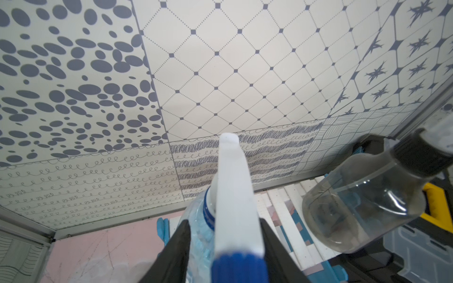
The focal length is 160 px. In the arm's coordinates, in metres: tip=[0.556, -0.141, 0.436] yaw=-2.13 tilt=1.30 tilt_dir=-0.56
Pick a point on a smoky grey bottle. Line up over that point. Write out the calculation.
Smoky grey bottle: at (362, 200)
Going straight down, the gripper lands at: (223, 227)
Gap right in the image ≈ 0.139 m
Gap up in the image ≈ 0.040 m
Image right, in the arm's axes = (cos(yaw), sin(yaw)) = (cos(-2.13), sin(-2.13)) = (-0.531, -0.848)
Image up, in the arm's axes = (-sin(yaw), cos(yaw)) = (0.848, -0.531)
Move = gap right × image right + gap up × image up = 0.139 × (-0.531, -0.848) + 0.040 × (0.848, -0.531) = (-0.040, -0.139) m
New position = tip + move = (0.556, -0.141) + (-0.040, -0.139) = (0.516, -0.280) m
Distance to move = √((-0.040)² + (-0.139)²) = 0.145 m
Lined up before moving (within 0.02 m)? 0.145 ≥ 0.02, so no
